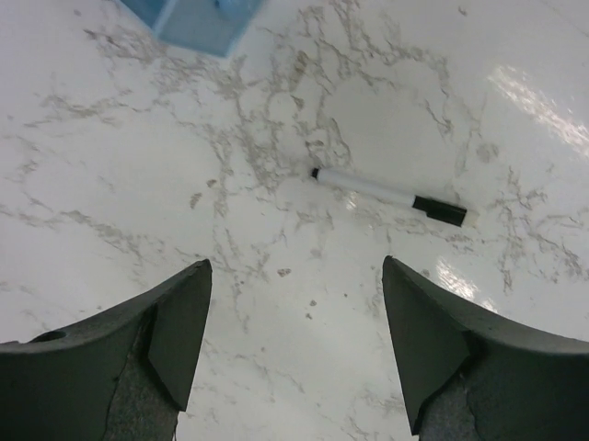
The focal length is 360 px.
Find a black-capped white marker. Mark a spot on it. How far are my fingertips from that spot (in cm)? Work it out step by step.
Where the fingertips would meet: at (295, 266), depth ≈ 14.9 cm
Black-capped white marker: at (438, 210), depth ≈ 23.2 cm
Ahead = object depth - fingertip depth = 23.2 - 14.9 = 8.3 cm
Right of the fingertips ≈ 9.1 cm
Down from the fingertips ≈ -2.6 cm
Distance = √(ahead² + right² + down²) = √(8.3² + 9.1² + (-2.6)²) = 12.6 cm
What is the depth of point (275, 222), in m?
0.277
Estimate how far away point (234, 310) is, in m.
0.306
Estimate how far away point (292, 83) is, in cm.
24.9
